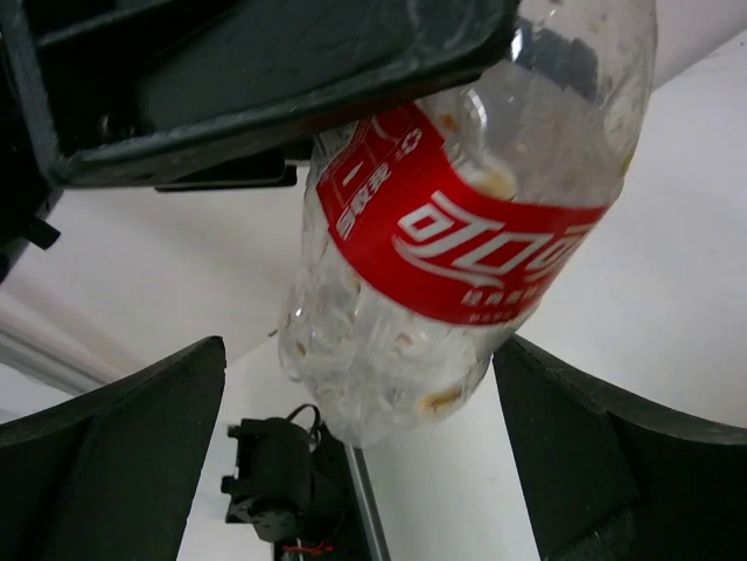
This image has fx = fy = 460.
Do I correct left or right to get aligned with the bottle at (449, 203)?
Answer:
Right
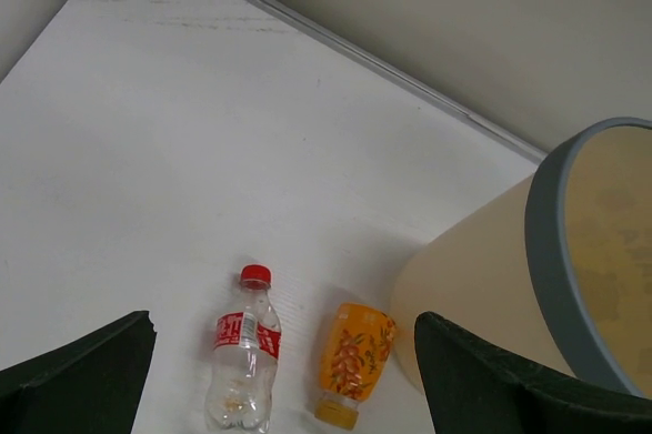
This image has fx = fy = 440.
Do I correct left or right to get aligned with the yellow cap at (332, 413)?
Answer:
Right
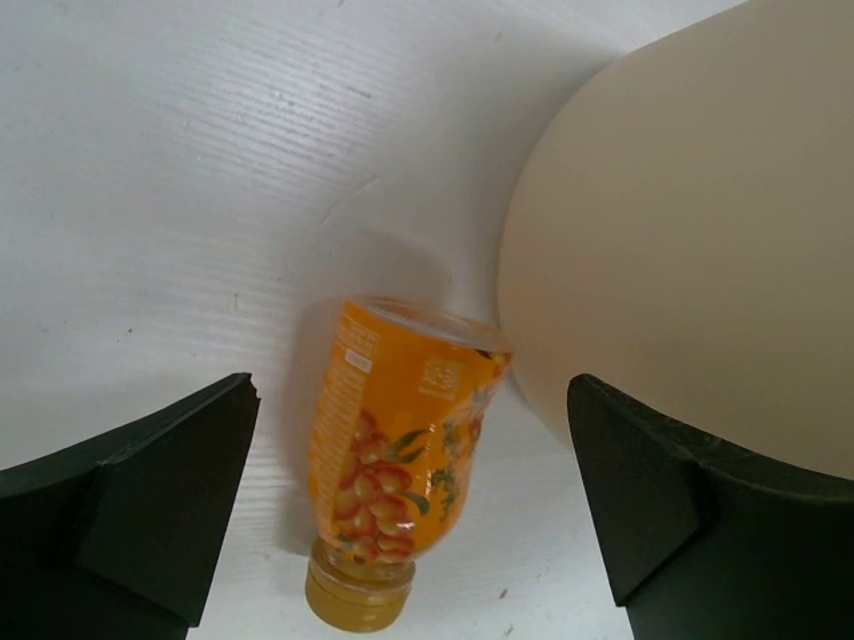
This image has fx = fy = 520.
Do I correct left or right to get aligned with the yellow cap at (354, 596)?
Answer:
Left
